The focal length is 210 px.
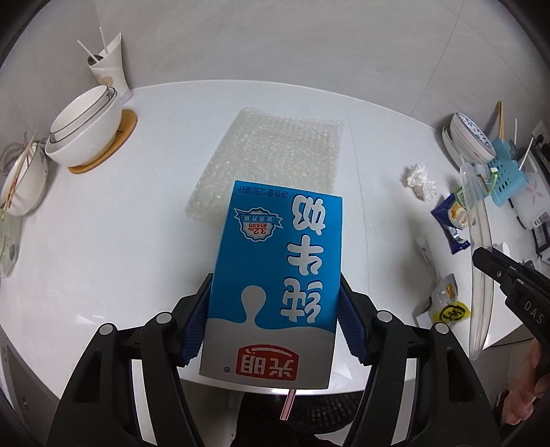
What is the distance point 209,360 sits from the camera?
0.082 metres

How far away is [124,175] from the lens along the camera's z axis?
0.272 metres

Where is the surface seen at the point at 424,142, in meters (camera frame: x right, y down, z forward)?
(0.357, -0.198, 0.376)

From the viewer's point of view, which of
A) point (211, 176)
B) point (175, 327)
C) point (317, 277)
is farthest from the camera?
point (211, 176)

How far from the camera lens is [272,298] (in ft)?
0.317

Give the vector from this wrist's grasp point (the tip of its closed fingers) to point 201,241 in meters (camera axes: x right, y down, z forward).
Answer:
(-0.083, -0.016, 0.107)

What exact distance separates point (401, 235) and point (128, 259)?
368 mm

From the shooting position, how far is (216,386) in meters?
0.170

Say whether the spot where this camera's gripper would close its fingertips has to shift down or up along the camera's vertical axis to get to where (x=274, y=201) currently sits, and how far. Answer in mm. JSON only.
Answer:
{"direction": "up", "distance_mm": 48}

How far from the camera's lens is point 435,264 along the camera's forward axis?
24.6cm

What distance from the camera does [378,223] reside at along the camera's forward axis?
26.7cm

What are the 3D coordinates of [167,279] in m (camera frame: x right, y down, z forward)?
(-0.120, 0.060, 0.215)

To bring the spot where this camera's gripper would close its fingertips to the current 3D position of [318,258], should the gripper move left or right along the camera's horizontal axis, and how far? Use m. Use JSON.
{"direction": "right", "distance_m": 0.023}

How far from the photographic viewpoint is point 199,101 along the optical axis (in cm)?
36.1

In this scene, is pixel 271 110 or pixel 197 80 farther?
pixel 197 80

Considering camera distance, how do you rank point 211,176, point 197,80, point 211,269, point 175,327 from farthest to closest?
1. point 197,80
2. point 211,176
3. point 211,269
4. point 175,327

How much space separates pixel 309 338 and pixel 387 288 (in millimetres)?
189

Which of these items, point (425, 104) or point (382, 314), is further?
point (425, 104)

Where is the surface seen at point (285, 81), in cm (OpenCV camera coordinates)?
(3.0, -33.0, 40.1)

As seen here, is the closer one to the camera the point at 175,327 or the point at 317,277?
the point at 175,327

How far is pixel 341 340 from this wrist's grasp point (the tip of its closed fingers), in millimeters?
137

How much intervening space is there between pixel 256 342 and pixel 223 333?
0.052ft

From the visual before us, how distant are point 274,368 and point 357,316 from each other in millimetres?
46

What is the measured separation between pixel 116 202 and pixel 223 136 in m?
0.198

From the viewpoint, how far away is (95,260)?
0.692ft

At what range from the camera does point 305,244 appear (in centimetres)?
10.7

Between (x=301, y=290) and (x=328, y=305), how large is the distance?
0.052 ft
